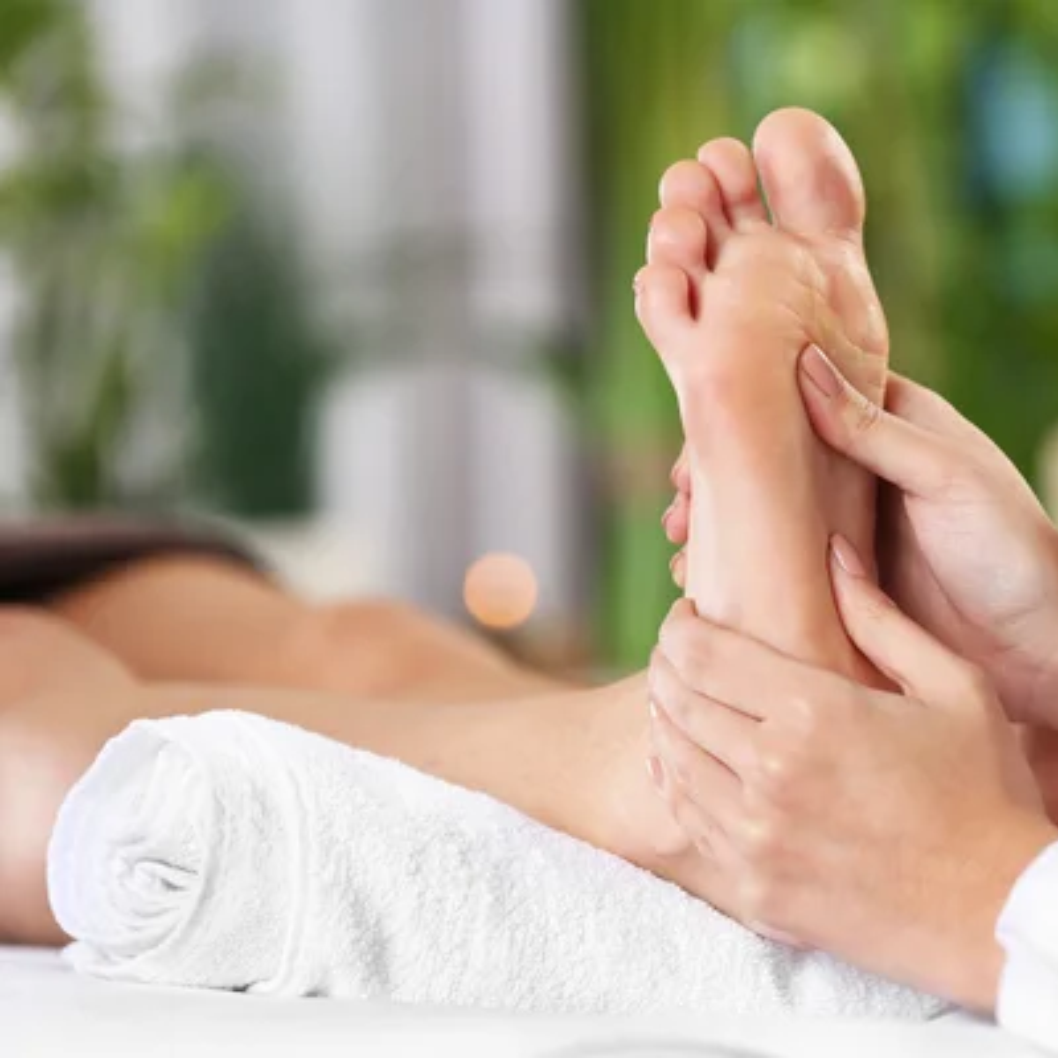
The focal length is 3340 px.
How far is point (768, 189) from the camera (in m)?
1.436
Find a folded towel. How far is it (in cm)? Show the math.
Location: (384, 887)
Edges: (59, 823), (940, 1006)
Span in pixels = sqrt((940 - 59)^2 + (1006 - 823)^2) = 900 px
Actual span ≈ 34.0 cm
Depth = focal length * actual span / span in pixels = 3340 * 34.0 / 900 = 126.2 cm
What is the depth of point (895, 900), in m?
1.234
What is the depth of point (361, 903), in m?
1.254
